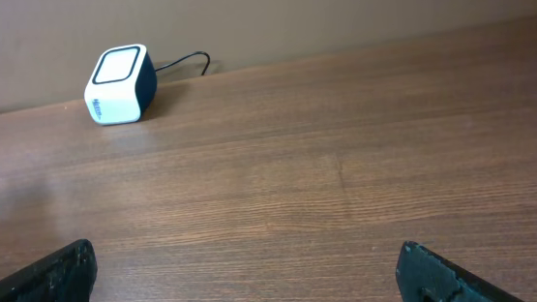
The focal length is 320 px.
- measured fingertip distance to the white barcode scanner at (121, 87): 44.1 cm.
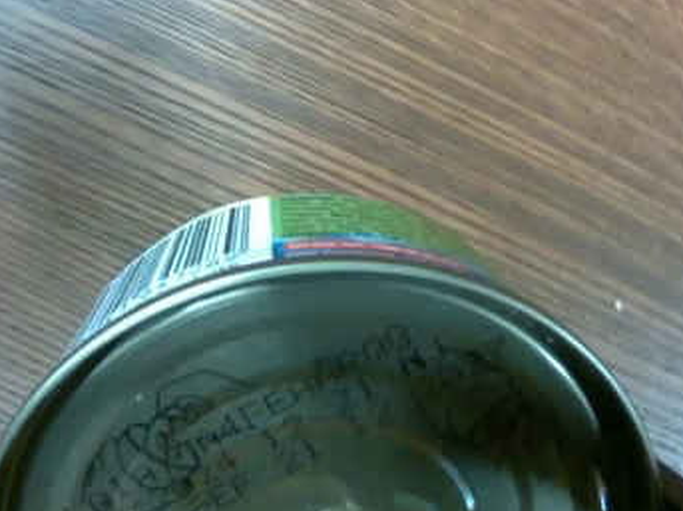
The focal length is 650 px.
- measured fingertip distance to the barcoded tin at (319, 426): 2.7 cm.
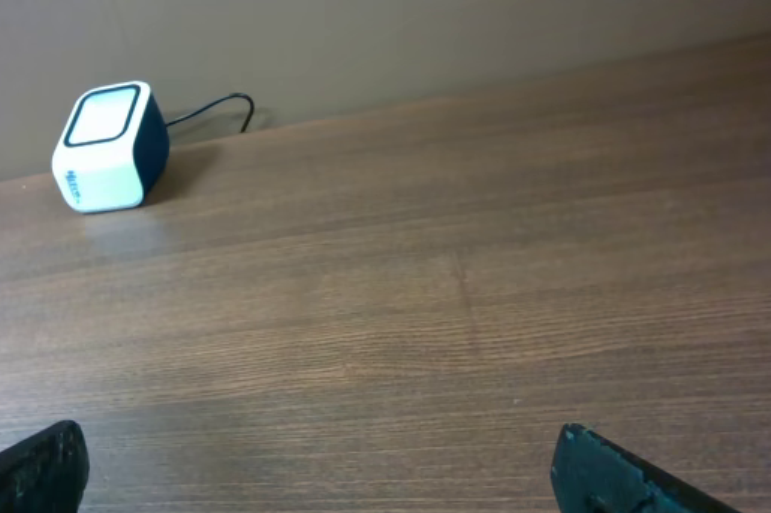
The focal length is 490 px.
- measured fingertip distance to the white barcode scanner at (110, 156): 43.4 cm.
